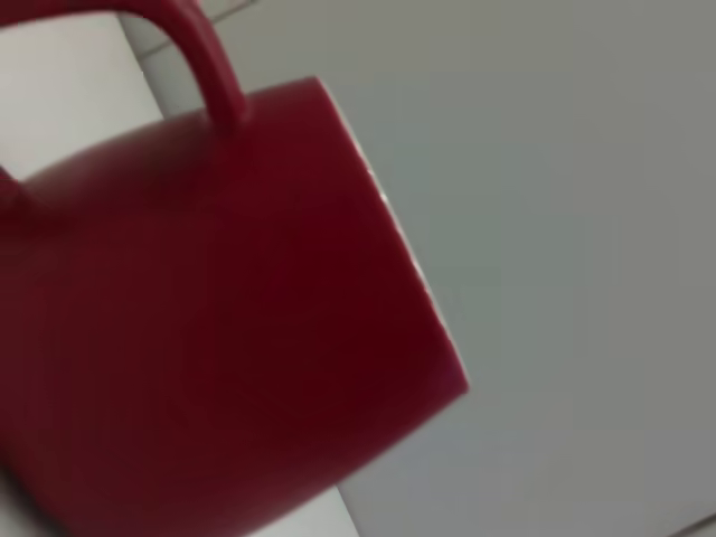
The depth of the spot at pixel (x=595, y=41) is 41.8 cm.
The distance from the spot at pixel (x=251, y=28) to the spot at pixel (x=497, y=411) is 28.6 cm.
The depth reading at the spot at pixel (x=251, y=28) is 43.4 cm.
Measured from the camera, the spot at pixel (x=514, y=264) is 41.8 cm away.
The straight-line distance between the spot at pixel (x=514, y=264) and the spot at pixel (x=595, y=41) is 14.5 cm.
